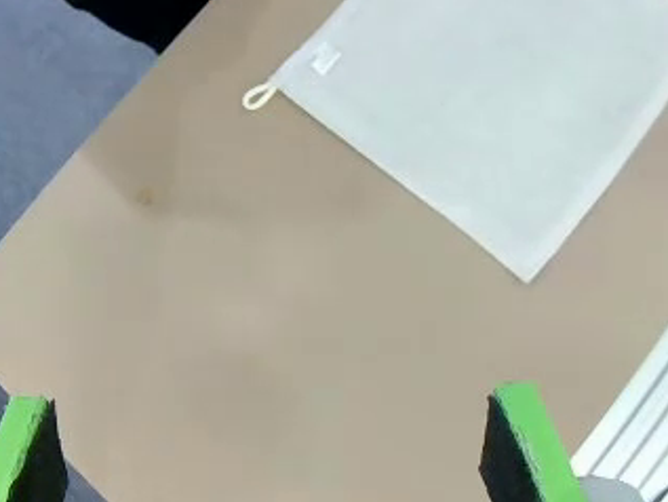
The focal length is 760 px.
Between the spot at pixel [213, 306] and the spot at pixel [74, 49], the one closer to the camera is the spot at pixel [213, 306].
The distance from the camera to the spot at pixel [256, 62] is 80.1 cm.
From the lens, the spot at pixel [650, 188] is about 72.3 cm away.
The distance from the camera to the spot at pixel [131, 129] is 80.3 cm.
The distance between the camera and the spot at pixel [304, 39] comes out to 79.9 cm.
